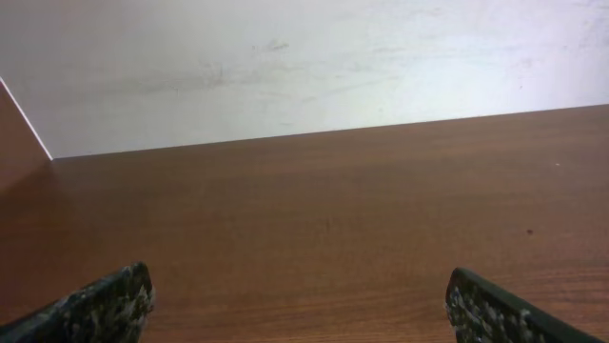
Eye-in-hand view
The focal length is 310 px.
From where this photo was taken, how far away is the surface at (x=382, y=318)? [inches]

10.4 in

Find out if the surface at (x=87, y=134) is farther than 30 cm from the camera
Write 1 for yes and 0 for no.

1

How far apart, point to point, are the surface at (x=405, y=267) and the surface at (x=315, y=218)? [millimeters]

125 mm

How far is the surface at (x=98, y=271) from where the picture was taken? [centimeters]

35.2 cm

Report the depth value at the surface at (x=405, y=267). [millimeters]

309 mm

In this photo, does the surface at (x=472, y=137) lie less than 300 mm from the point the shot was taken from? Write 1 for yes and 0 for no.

0

